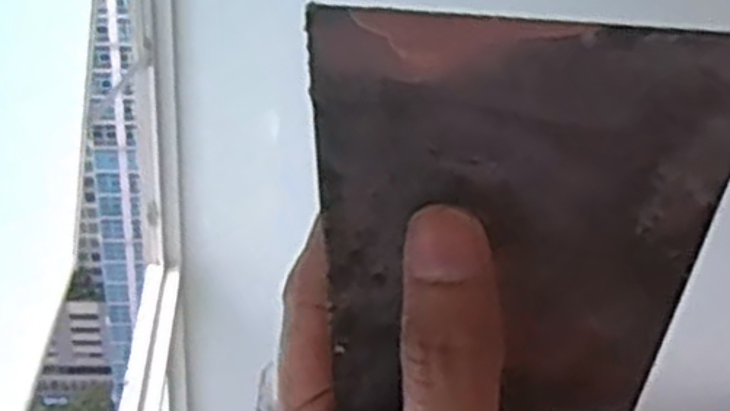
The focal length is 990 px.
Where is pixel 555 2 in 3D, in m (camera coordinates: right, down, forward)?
(0.361, -0.386, 1.895)

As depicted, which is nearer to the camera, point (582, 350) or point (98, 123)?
point (582, 350)

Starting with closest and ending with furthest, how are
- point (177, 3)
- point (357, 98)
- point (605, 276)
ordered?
point (357, 98)
point (605, 276)
point (177, 3)

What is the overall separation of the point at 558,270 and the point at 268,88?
1609mm

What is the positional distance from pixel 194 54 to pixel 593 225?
1.577 metres

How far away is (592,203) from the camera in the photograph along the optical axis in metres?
0.237

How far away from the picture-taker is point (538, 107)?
0.735 ft

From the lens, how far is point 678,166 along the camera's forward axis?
9.41 inches

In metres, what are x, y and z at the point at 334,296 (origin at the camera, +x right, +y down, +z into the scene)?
(-0.007, 0.021, 0.228)

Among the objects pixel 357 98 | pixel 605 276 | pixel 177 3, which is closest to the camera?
pixel 357 98

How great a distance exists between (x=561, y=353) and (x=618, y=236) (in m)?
0.033

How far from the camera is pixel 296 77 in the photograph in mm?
1826

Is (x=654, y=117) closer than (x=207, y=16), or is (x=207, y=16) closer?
(x=654, y=117)

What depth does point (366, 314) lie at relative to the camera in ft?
0.760

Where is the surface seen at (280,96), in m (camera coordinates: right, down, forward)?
(-0.157, -0.202, 1.826)

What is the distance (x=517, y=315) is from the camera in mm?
243

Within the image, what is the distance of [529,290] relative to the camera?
0.240m

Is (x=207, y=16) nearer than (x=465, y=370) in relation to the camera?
No

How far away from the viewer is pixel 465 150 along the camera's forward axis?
22.4 centimetres

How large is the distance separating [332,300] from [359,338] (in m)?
0.012

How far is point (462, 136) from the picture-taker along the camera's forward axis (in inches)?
8.74

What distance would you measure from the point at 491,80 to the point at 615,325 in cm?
7.4

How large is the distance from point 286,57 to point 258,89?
0.078 metres
